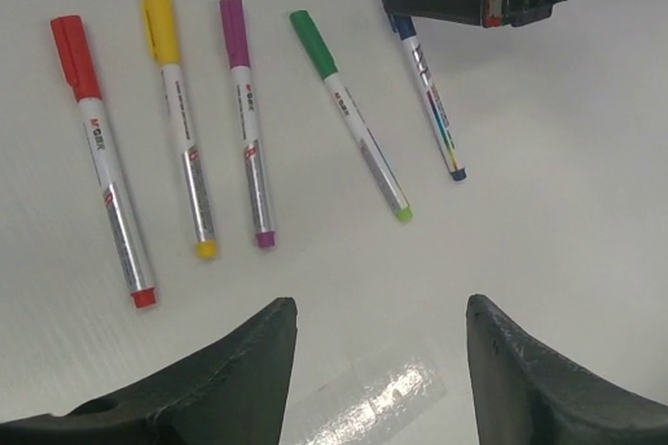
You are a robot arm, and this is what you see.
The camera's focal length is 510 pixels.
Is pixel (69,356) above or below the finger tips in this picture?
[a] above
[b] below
b
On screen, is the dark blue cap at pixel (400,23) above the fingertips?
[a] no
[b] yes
b
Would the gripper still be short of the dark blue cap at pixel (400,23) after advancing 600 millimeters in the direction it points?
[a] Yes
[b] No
b
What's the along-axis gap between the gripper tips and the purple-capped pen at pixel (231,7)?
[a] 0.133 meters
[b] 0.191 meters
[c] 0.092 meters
b
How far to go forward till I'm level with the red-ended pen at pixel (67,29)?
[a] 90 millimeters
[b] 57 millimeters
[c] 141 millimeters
c
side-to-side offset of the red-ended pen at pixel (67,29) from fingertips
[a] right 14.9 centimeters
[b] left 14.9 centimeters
b
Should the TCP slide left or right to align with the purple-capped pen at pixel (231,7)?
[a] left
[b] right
a
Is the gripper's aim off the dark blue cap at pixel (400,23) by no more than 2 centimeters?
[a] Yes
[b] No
b
